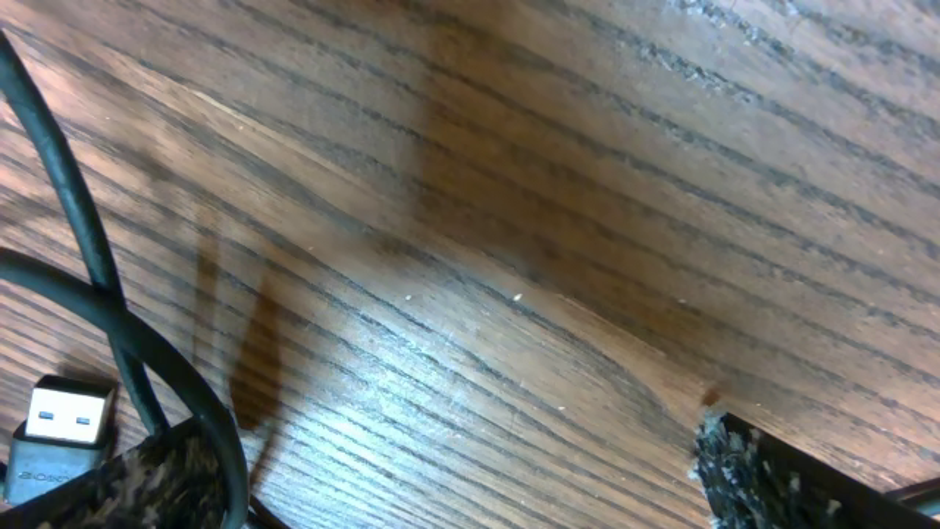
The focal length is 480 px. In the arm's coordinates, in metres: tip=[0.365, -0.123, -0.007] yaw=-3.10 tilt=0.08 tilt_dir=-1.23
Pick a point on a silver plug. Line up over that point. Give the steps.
Silver plug: at (59, 428)
Spot straight below the gripper: (466, 426)
Gap right in the image ≈ -0.084 m
Gap up in the image ≈ -0.003 m
Image right, in the arm's axes = (cos(yaw), sin(yaw)) = (cos(-3.10), sin(-3.10)) = (-0.999, -0.042)
Image up, in the arm's axes = (-sin(yaw), cos(yaw)) = (0.042, -0.999)
Move = gap right × image right + gap up × image up = -0.084 × (-0.999, -0.042) + (-0.003) × (0.042, -0.999) = (0.084, 0.007) m
Target = tip + move = (0.365, -0.123) + (0.084, 0.007) = (0.449, -0.116) m
Distance to move = √(0.084² + 0.007²) = 0.084 m
Already lined up (within 0.02 m)? 0.084 ≥ 0.02, so no
